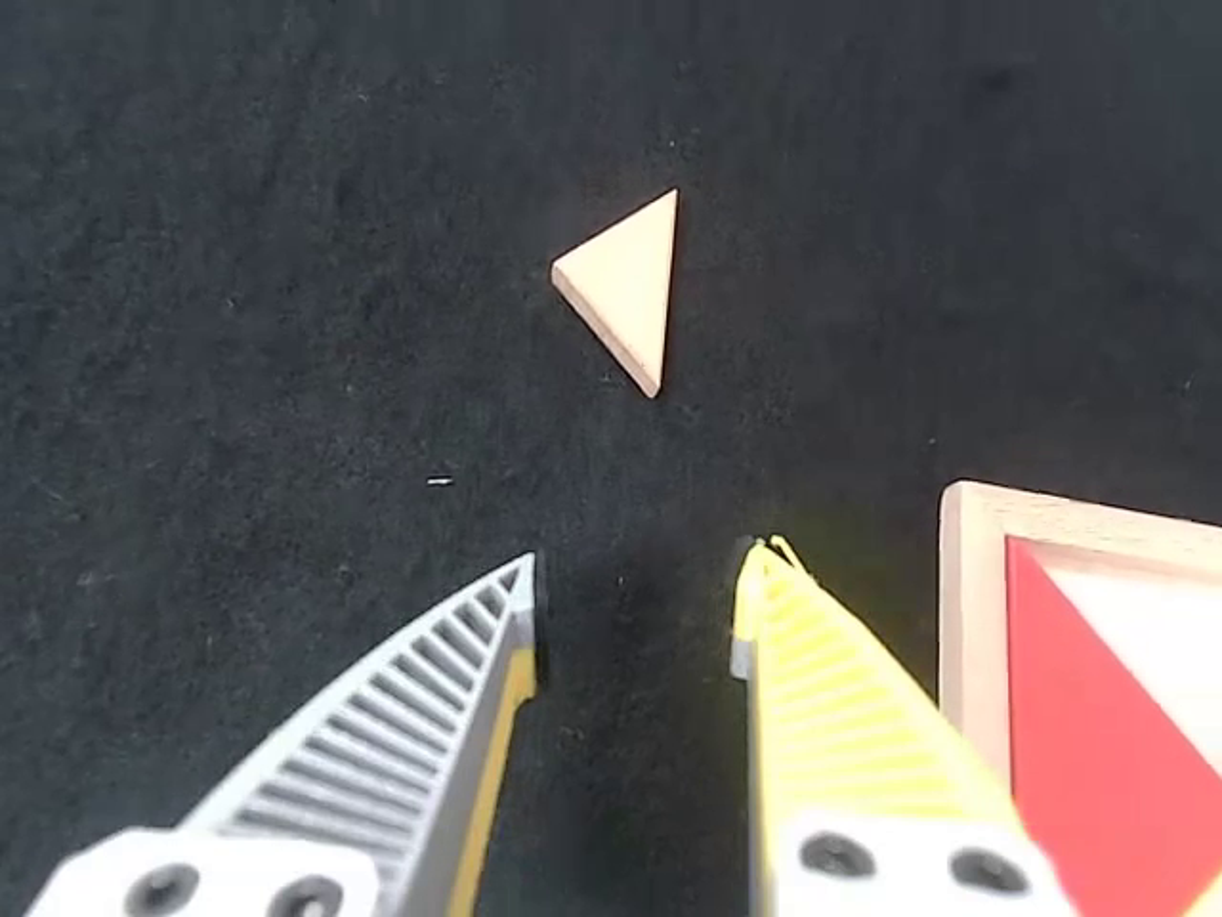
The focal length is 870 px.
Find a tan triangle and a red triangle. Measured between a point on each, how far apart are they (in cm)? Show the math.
Tan triangle: pixel (623, 287), depth ≈ 18.5 cm
Red triangle: pixel (1106, 688), depth ≈ 16.8 cm
Gap across the image ≈ 12.3 cm
Depth gap = 18.5 − 16.8 = 1.7 cm
Total distance = √(gap across the image² + depth gap²) = √(12.3² + 1.7²) = 12.4 cm
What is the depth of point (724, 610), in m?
0.17
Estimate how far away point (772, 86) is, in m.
0.21
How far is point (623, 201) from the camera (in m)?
0.20
